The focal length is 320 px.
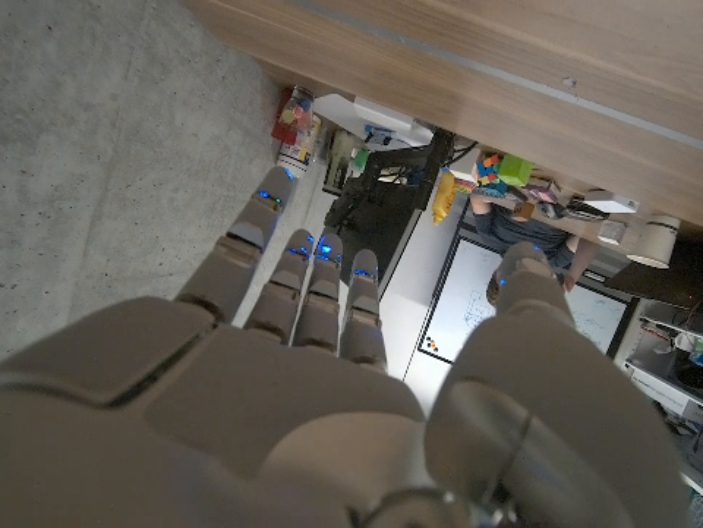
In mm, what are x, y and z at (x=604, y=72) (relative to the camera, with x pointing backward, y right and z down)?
(-334, 275, -192)

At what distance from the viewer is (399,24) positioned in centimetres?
41.0

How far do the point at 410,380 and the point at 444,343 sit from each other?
0.46 metres

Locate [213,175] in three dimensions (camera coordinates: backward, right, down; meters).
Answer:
(-0.885, -0.355, -0.212)

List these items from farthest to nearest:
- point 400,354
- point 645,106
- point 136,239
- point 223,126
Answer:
point 400,354 → point 223,126 → point 136,239 → point 645,106

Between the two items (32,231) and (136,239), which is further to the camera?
(136,239)

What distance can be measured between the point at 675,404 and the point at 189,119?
2540mm

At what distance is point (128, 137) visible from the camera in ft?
2.04

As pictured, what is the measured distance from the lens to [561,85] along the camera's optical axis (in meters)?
0.38

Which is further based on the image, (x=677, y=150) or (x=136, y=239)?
(x=136, y=239)

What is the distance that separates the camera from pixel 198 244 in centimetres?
92.7

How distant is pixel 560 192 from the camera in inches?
34.57

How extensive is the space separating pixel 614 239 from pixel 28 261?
1358 millimetres

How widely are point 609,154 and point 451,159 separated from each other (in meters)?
0.39

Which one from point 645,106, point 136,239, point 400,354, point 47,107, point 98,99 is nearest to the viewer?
point 645,106

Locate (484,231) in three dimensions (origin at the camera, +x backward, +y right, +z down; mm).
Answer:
(-1792, 760, -172)

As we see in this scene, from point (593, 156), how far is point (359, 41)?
0.42 meters

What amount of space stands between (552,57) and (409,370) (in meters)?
2.30

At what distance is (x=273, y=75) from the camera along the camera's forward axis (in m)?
0.94

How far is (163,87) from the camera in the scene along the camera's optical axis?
0.65 metres

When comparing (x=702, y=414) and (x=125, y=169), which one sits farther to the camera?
(x=702, y=414)

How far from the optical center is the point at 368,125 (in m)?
1.02

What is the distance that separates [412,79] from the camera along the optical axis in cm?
52.9
